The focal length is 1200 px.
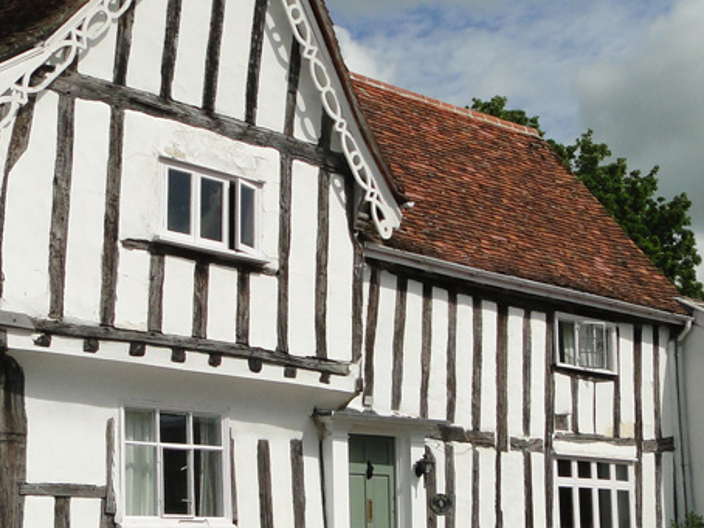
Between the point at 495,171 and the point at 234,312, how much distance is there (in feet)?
26.6

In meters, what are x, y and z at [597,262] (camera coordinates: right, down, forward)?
(3.58, -0.02, 17.63)

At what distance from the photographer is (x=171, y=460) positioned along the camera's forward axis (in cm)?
1108

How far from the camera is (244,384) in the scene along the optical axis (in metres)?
11.6

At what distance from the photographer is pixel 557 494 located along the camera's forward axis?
51.3 feet

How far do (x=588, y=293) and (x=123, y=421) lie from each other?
7.74m

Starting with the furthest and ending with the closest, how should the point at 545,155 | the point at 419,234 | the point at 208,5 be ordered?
1. the point at 545,155
2. the point at 419,234
3. the point at 208,5

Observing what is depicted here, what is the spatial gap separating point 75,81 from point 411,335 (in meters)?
5.50

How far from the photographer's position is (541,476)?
15.5m

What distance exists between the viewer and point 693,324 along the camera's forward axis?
17873 millimetres

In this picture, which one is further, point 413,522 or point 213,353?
point 413,522

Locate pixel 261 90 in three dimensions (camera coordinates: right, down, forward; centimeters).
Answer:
(-91, -174, 1211)

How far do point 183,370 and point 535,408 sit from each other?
6.29 metres

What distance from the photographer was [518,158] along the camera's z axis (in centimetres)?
1959

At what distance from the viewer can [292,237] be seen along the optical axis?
12.1m

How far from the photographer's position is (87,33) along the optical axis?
10622 mm

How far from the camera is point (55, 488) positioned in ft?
33.1

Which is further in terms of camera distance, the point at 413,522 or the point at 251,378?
the point at 413,522

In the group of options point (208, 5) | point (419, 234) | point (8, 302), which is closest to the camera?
point (8, 302)

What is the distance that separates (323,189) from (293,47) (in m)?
1.49

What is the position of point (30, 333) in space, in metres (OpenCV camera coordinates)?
(-2.64, 0.57, 9.82)

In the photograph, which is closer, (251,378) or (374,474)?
(251,378)

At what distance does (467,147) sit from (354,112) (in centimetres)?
629
